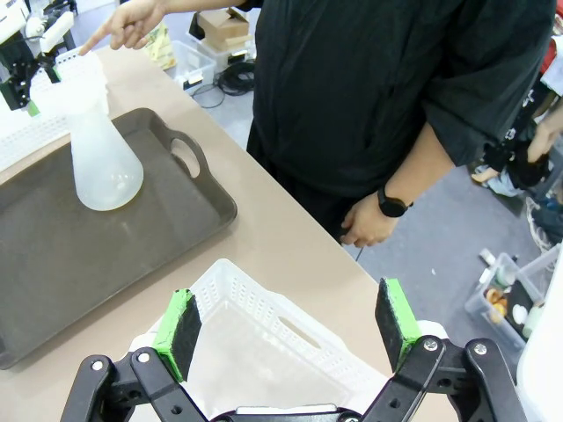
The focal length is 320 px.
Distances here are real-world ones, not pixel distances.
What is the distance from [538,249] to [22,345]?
8.296 feet

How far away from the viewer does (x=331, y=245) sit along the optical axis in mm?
428

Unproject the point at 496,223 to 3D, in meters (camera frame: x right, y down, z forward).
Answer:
(1.396, 0.046, 1.746)

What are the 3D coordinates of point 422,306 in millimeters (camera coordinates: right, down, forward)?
(672, 428, 1380)

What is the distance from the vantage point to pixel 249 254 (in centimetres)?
40.3

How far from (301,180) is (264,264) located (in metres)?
0.227

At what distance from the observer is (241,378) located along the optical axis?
31.5 cm

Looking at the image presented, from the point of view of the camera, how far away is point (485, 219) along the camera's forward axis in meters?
1.750

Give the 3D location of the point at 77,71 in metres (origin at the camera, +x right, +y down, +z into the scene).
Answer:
(-0.452, -0.322, 0.552)

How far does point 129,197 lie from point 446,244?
163.9 cm

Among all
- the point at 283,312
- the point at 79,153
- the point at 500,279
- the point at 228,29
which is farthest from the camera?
the point at 228,29

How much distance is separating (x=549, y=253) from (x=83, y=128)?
69.94 inches

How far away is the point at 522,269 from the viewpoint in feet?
4.382

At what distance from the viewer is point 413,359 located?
3.13 inches

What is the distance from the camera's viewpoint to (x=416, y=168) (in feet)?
1.437

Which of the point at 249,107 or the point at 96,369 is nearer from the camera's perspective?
the point at 96,369

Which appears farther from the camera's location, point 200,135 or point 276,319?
point 200,135

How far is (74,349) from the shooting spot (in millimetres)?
297

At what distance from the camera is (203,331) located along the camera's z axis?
0.339 meters

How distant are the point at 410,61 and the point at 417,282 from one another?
131.7 cm

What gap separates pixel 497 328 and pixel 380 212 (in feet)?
4.255

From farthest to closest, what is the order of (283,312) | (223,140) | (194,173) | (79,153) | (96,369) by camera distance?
(223,140), (194,173), (79,153), (283,312), (96,369)

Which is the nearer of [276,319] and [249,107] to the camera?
[276,319]
